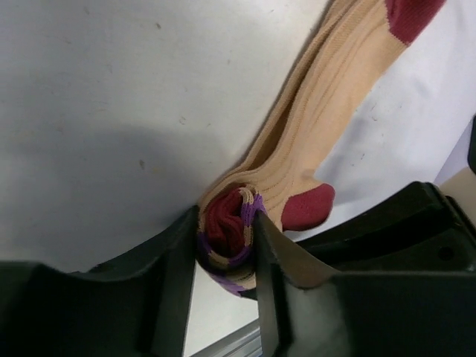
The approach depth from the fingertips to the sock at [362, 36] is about 0.096 m.
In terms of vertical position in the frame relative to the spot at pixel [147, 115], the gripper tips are further down.
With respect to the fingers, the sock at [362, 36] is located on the right.
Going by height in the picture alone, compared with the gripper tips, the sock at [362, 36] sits higher.
